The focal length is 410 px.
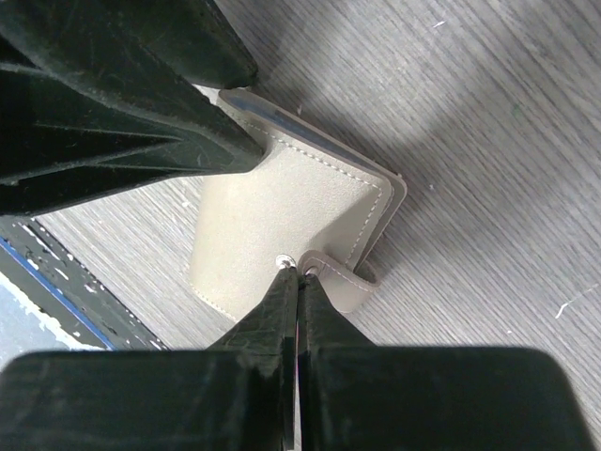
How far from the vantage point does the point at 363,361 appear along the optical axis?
0.03 m

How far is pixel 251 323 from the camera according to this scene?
94mm

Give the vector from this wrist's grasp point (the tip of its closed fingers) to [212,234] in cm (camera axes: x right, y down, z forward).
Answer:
(-3.6, -1.6, 2.1)

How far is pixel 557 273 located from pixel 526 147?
4.9 centimetres

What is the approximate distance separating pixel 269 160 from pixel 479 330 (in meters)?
0.11

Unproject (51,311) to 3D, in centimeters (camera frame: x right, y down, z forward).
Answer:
(-21.3, 7.3, 34.6)

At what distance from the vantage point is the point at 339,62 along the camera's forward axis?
13.7 cm

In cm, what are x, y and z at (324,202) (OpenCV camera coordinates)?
(0.8, -0.8, 14.3)

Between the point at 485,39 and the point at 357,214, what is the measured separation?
0.212 ft

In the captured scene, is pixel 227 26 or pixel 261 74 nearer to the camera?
pixel 227 26

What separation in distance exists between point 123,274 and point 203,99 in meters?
0.20

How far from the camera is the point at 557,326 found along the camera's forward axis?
5.95 inches

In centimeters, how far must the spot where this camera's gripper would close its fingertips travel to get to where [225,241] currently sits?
3.8

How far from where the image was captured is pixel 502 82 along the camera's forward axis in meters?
0.12

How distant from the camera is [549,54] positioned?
110 mm

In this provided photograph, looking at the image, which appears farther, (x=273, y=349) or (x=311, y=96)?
(x=311, y=96)

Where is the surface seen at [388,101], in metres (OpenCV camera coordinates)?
(0.030, -0.042, 0.137)

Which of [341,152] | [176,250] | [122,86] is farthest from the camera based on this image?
[176,250]

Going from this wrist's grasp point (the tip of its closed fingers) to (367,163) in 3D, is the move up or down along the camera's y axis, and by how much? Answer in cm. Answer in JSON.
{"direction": "up", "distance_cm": 4.1}

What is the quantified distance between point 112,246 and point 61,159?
172 mm

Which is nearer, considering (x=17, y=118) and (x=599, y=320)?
(x=17, y=118)

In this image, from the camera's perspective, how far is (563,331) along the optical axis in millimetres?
151

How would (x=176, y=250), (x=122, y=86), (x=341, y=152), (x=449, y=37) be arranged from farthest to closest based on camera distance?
(x=176, y=250), (x=341, y=152), (x=449, y=37), (x=122, y=86)

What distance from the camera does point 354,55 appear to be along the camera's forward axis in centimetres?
13.4

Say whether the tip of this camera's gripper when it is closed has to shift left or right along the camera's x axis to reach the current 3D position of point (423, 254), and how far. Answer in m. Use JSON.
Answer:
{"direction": "right", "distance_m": 0.050}

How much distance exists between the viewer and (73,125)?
10.0 centimetres
